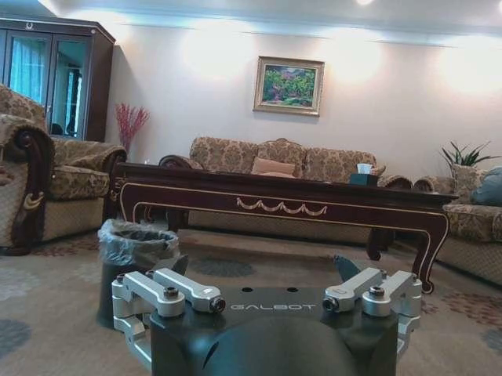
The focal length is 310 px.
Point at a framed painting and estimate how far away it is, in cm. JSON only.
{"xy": [288, 82], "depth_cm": 367.1}
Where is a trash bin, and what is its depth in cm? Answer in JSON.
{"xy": [131, 247], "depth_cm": 88.0}
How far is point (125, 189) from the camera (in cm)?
158.1
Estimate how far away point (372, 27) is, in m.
3.627
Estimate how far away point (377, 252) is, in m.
2.244
